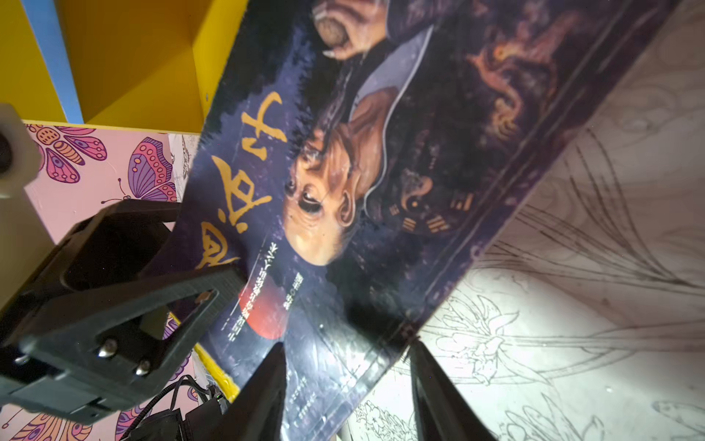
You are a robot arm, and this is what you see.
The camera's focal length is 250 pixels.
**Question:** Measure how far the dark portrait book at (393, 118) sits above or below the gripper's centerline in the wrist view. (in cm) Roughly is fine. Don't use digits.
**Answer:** Up eight centimetres

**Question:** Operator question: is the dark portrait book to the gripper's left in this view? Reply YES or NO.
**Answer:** NO

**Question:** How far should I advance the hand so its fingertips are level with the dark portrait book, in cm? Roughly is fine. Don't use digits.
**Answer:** Three centimetres

